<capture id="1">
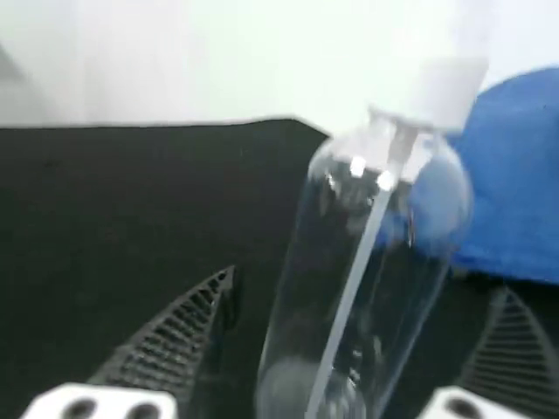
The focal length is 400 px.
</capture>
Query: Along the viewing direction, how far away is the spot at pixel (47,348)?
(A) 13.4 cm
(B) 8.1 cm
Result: A
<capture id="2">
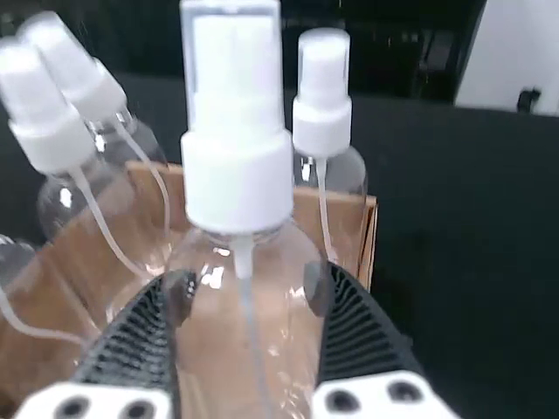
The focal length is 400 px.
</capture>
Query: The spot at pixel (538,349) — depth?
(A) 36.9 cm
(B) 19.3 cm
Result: B
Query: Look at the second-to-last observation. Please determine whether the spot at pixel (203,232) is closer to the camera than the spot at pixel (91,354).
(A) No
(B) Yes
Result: A
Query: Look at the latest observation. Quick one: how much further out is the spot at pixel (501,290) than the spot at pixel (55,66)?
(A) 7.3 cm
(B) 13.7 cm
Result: A
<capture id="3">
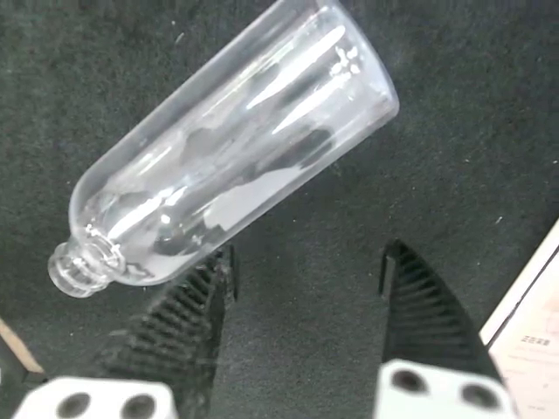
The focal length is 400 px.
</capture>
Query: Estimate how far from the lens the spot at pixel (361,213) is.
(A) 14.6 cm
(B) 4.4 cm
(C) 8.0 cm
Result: A
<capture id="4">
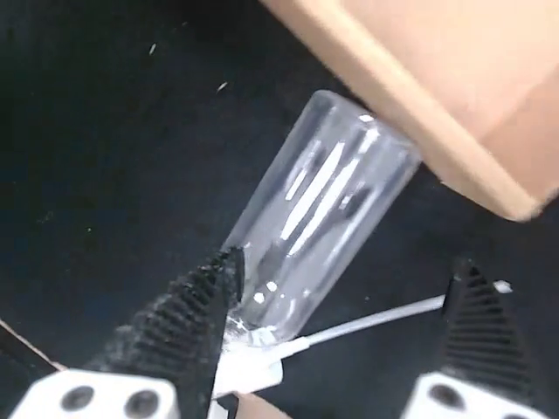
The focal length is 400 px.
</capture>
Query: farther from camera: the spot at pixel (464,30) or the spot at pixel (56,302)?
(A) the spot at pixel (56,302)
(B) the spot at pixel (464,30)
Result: A
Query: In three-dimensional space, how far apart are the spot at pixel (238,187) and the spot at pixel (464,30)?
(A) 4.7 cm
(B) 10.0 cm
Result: B
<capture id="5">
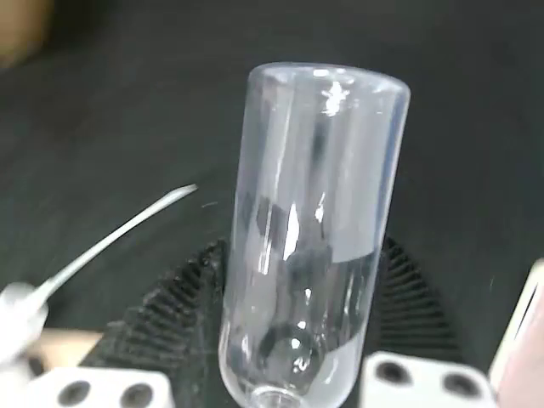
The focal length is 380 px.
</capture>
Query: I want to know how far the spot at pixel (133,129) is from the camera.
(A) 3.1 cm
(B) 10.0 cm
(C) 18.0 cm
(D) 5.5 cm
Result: C
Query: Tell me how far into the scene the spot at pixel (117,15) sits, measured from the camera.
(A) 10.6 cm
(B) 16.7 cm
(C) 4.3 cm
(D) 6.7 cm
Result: B
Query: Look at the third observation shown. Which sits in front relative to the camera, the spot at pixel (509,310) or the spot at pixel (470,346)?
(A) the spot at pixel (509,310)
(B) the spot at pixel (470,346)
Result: B
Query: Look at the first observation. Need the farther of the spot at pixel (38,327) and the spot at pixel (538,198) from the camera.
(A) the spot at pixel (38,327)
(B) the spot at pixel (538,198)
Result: B
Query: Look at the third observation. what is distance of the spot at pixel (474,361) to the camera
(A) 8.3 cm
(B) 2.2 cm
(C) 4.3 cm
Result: A
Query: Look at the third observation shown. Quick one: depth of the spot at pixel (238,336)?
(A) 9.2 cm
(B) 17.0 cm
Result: B
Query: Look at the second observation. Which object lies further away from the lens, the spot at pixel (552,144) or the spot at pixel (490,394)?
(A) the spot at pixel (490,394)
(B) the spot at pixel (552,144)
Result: B
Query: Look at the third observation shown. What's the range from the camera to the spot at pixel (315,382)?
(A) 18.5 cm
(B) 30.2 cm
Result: A
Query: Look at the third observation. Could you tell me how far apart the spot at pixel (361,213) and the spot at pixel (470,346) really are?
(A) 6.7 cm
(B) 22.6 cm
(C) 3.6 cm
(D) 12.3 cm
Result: A
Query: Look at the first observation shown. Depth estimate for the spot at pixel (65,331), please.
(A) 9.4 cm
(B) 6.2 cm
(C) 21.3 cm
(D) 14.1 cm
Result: D
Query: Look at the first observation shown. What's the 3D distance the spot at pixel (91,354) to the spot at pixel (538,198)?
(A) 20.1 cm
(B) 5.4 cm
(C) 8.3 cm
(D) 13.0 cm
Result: A
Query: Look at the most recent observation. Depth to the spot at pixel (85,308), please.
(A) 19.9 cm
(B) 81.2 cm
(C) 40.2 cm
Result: A
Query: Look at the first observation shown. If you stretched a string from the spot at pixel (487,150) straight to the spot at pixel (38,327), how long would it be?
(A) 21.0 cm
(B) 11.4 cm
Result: A
